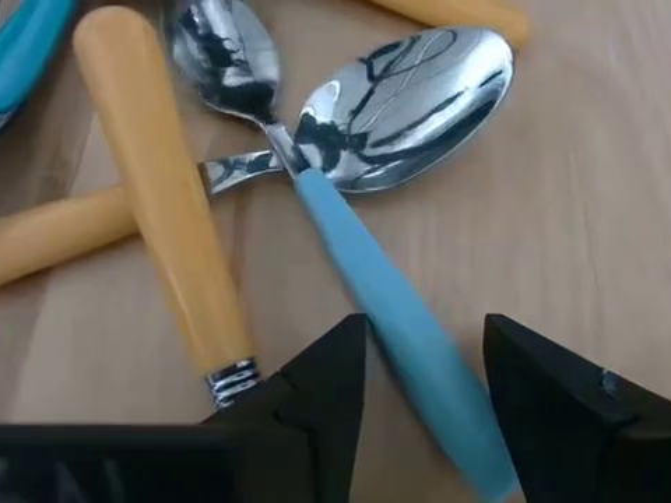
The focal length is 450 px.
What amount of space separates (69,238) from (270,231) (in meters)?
0.05

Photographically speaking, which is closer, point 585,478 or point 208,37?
point 585,478

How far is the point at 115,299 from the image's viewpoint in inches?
4.53

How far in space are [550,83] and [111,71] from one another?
0.399ft

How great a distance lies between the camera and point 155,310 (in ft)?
0.37

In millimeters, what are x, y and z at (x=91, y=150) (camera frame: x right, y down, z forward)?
(-65, -27, 129)

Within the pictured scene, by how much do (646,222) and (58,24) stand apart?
17.8 cm

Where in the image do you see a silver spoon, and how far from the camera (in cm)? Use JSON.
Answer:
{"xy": [411, 97], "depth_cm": 11.3}

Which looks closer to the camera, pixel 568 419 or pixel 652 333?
pixel 568 419

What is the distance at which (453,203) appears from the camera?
4.79 inches

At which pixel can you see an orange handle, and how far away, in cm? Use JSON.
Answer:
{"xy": [160, 182], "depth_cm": 10.7}

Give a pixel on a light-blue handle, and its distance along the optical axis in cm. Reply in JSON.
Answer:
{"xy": [399, 315], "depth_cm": 10.3}

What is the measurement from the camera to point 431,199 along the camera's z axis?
12.2 centimetres

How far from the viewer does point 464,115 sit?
11.1cm

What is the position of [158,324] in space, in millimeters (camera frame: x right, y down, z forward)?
(-42, 18, 113)

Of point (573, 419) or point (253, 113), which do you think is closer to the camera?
point (573, 419)

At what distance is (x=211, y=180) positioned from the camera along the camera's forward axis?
0.396 feet

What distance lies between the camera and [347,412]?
8.0cm

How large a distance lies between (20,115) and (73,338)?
0.07 m

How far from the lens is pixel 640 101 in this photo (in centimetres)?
13.2
